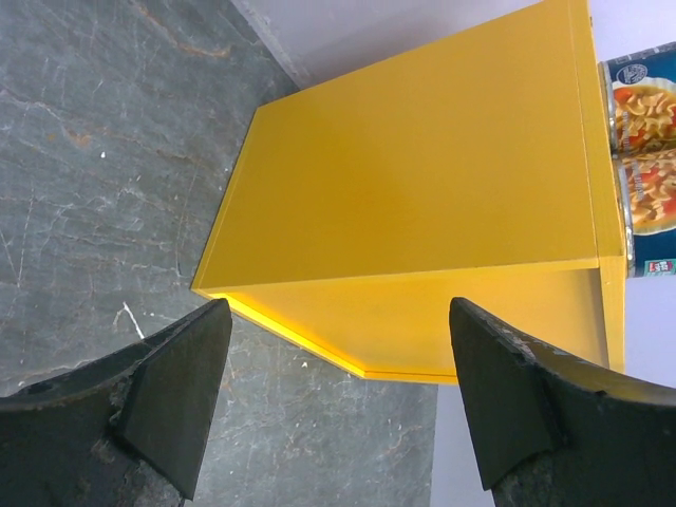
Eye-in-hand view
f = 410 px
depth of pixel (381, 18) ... 477 millimetres.
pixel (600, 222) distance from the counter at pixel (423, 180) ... 121 millimetres.
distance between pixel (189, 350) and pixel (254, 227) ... 286 millimetres.
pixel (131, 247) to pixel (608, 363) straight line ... 436 millimetres.
